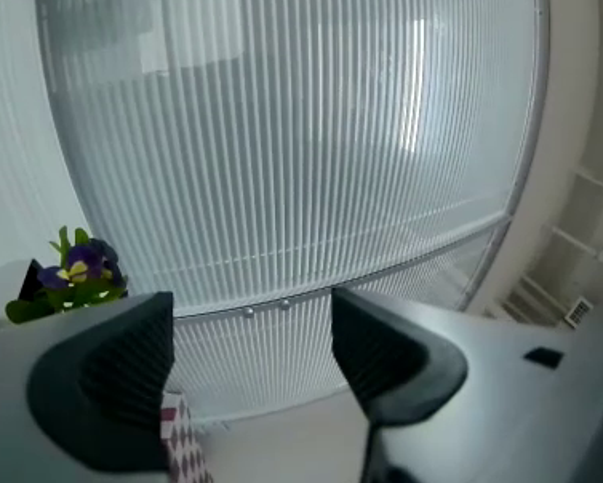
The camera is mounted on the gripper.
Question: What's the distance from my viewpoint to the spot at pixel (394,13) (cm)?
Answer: Approximately 34.5 cm.

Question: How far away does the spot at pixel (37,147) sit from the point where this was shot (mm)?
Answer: Approximately 221 mm.

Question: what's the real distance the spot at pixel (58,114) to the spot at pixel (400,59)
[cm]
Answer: Approximately 68.6 cm.

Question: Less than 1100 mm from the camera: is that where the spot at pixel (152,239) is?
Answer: Yes.

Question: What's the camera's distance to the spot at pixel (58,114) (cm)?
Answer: Approximately 24.3 cm.

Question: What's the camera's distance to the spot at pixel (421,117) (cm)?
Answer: Approximately 51.5 cm.

